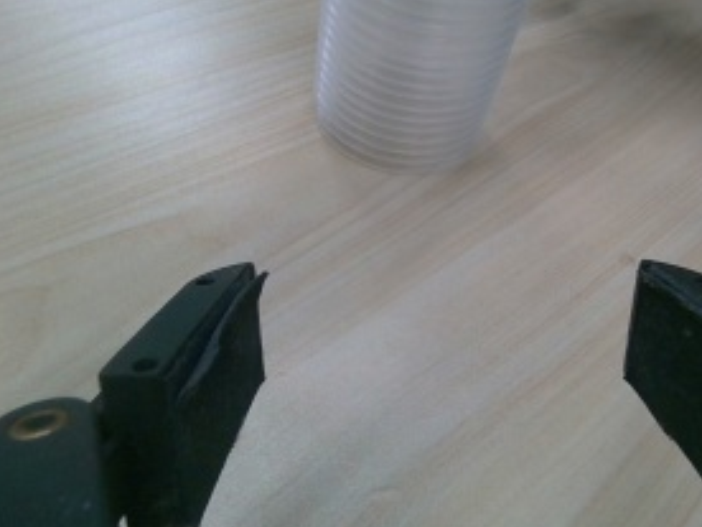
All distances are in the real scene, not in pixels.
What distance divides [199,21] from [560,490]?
24.2 centimetres

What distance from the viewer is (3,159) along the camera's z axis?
199mm

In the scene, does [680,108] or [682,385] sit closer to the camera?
[682,385]

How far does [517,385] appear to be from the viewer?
6.64 inches

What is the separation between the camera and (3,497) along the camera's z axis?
0.185 ft

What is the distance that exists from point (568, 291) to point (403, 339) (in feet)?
0.214

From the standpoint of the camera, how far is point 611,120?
0.826 ft

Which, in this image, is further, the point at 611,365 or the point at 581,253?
the point at 581,253

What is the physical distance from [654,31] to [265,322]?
286 mm

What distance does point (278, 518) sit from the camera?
142 millimetres

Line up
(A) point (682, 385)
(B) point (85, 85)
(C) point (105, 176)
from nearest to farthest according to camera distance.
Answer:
(A) point (682, 385) → (C) point (105, 176) → (B) point (85, 85)

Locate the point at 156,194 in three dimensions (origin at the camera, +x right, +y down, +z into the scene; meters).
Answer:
(-0.067, -0.024, 0.197)

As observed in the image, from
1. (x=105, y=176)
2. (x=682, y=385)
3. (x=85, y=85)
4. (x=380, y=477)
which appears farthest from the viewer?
(x=85, y=85)

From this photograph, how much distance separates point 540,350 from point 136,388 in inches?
5.53

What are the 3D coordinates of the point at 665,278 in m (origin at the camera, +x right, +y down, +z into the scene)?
(0.052, 0.003, 0.088)

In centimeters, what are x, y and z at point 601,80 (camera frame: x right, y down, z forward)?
(12.7, -9.3, 27.0)

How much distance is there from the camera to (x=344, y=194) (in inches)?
8.14

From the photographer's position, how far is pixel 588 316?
0.186 m

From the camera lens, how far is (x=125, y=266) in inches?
7.07

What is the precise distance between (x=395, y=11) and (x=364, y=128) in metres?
0.048

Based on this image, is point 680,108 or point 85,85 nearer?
point 85,85

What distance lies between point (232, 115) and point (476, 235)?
108mm

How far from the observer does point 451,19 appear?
163 mm
